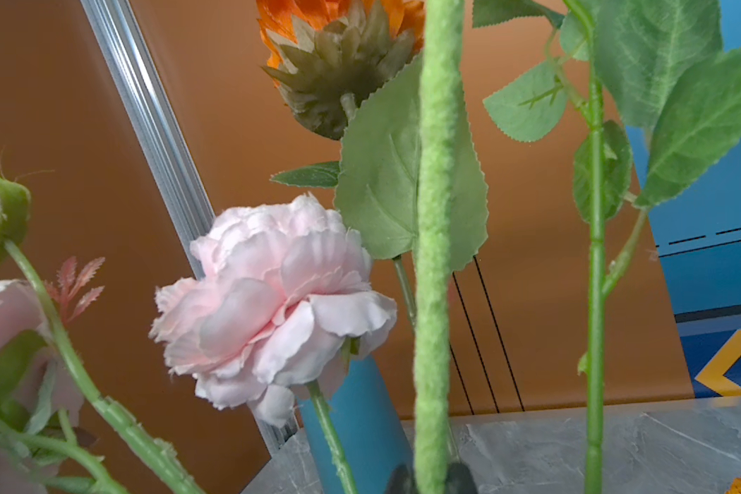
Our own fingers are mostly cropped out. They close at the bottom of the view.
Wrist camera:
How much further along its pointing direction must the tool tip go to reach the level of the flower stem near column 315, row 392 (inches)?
2.2 in

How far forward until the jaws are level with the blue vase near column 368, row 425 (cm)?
25.7 cm

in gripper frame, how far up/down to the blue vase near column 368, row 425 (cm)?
down: 28.1 cm

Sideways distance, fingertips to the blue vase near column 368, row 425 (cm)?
left: 5.4 cm

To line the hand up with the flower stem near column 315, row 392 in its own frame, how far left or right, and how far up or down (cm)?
left: 3.7 cm, then down: 3.5 cm

